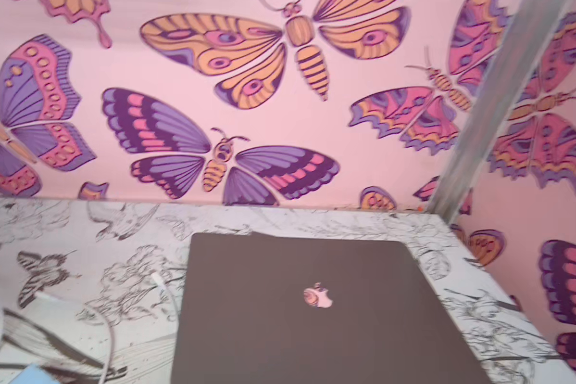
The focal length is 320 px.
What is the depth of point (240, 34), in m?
0.438
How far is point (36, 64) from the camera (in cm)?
44.4
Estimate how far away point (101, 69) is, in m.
0.451
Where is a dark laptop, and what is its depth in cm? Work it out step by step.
Position in the image: (319, 317)
Edges: (181, 313), (450, 317)
Size in pixels = √((450 − 181)² + (317 − 313)²) = 269 px
True size ≈ 30.0 cm
Depth = focal length × true size ÷ size in pixels = 320 × 30.0 ÷ 269 = 35.7 cm
